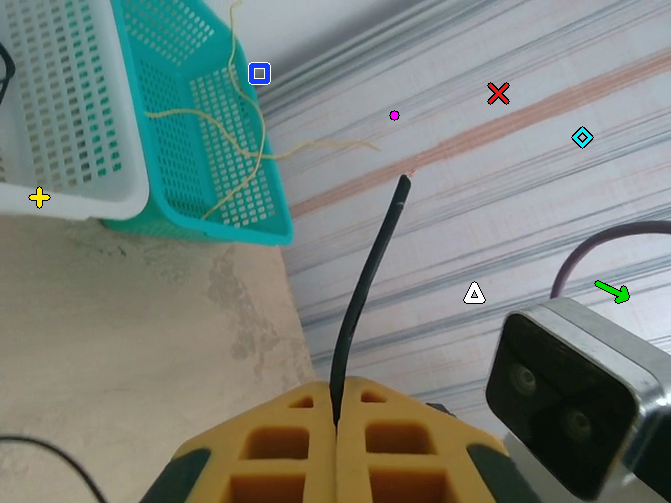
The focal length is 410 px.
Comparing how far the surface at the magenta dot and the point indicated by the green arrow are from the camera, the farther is the surface at the magenta dot.
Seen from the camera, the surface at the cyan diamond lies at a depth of 67 cm.
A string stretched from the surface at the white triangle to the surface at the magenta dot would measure 36 cm.
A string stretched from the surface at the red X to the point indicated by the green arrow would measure 40 cm.
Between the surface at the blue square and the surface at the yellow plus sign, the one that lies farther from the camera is the surface at the blue square.
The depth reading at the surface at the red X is 72 cm.
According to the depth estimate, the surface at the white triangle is 71 cm from the camera.
